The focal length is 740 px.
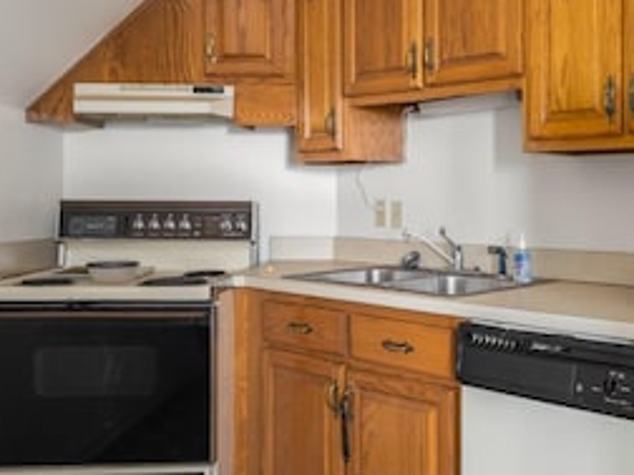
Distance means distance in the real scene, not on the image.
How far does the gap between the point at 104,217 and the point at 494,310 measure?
1899 millimetres

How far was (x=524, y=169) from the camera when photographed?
2608mm

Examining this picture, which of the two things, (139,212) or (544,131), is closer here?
(544,131)

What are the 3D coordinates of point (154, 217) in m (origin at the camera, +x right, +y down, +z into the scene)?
(-0.61, -0.09, 3.25)

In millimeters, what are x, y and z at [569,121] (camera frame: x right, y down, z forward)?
(752, -346, 2094)

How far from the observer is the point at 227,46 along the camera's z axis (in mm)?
3152

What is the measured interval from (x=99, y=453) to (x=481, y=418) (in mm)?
1363

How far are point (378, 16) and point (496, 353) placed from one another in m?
1.41

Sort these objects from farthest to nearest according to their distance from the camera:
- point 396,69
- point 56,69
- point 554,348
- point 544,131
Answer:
point 56,69 → point 396,69 → point 544,131 → point 554,348

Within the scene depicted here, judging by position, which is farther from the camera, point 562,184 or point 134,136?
point 134,136

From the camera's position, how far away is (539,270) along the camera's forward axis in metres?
2.55

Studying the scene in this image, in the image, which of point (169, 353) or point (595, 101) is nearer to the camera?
point (595, 101)

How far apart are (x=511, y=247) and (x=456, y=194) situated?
0.36m

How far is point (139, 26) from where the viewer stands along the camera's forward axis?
3220mm

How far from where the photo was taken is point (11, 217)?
3188 mm

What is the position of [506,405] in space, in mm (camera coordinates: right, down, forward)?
(513, 455, 1947)

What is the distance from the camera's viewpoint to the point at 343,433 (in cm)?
249

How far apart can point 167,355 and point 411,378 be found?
2.96ft

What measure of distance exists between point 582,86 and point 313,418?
1.43 meters

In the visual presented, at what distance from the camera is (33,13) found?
282 cm

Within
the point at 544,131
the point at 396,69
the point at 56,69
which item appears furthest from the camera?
the point at 56,69

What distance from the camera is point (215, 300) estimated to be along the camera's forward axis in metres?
2.74

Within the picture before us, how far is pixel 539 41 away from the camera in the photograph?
2163mm
